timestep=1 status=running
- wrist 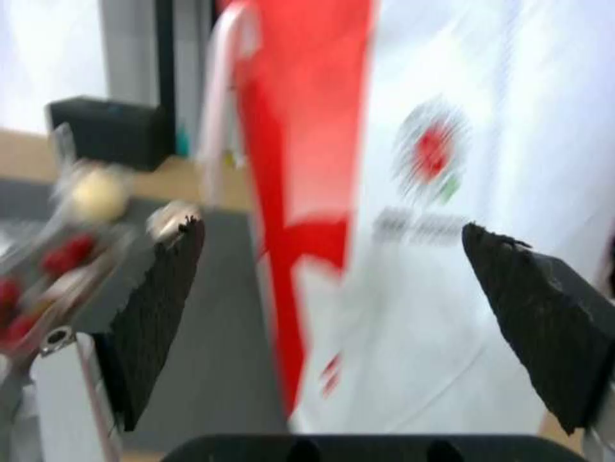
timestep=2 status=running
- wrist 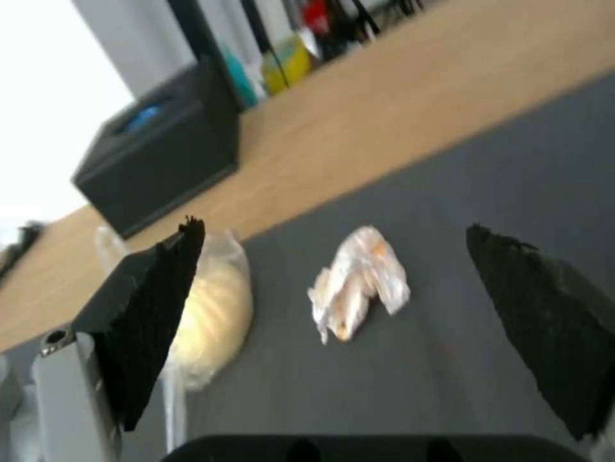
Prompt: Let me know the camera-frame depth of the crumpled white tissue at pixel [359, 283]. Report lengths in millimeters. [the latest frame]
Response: approximately 233 mm

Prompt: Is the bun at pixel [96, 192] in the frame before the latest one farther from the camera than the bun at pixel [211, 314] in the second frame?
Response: yes

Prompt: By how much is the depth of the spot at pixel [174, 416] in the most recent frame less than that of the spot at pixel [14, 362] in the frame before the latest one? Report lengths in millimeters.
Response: 47 mm

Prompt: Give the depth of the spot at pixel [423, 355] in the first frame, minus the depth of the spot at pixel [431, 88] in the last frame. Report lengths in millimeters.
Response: -139 mm

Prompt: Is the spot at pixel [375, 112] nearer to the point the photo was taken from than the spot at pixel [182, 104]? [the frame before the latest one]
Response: yes

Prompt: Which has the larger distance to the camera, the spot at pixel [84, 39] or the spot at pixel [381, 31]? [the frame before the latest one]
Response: the spot at pixel [84, 39]

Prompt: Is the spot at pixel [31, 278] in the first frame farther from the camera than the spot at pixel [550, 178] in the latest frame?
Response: yes

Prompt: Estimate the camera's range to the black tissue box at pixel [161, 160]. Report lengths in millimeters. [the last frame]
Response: approximately 413 mm

